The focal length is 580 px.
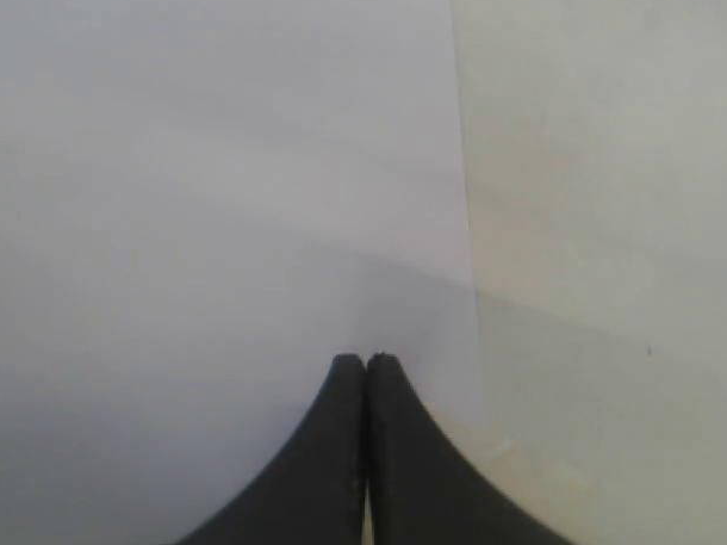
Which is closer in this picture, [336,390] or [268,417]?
[336,390]

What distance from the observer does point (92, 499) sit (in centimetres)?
11.2

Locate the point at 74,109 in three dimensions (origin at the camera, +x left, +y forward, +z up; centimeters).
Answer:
(6.4, 12.9, 3.6)

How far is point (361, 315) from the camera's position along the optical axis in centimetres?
13.2

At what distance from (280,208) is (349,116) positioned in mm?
30

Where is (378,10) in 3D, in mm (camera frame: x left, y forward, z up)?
(-4, 153, 69)

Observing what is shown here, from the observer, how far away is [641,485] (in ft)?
0.450

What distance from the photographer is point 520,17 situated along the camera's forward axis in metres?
0.163

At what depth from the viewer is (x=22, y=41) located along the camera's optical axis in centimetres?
13.0

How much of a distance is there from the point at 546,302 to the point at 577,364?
1.6 cm

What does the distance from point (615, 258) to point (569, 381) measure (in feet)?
0.114

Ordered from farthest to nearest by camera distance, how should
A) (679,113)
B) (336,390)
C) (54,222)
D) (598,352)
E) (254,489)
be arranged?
(679,113) > (598,352) > (54,222) > (336,390) > (254,489)

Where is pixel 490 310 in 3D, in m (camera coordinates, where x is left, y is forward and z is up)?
(-0.030, 0.139, -0.009)

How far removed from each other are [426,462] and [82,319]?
0.254 ft

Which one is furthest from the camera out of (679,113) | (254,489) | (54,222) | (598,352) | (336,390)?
(679,113)

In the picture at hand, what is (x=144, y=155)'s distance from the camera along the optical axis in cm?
13.0

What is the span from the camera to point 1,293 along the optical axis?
0.117 m

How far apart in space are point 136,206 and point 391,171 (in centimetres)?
5.9

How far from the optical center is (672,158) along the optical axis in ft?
0.531

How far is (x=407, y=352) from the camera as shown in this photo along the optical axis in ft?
0.434

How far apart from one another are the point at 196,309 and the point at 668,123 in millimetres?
136

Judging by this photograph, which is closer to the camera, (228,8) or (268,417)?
(268,417)
